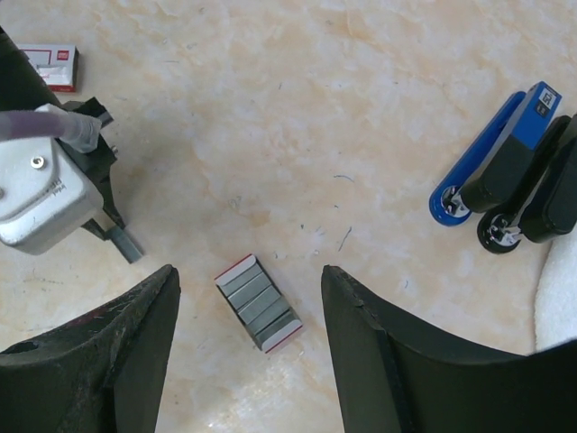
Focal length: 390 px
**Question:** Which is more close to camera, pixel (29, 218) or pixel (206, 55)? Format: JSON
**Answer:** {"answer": "pixel (29, 218)"}

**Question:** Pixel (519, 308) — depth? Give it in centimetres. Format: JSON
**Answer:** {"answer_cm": 35.4}

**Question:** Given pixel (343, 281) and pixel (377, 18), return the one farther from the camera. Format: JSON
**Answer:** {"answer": "pixel (377, 18)"}

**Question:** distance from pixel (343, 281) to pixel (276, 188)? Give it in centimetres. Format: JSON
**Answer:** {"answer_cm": 23.0}

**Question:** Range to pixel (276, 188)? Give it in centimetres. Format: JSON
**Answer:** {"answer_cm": 34.6}

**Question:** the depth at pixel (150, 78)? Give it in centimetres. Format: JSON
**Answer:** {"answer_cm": 34.9}

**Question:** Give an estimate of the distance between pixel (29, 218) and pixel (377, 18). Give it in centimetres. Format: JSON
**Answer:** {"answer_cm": 36.3}

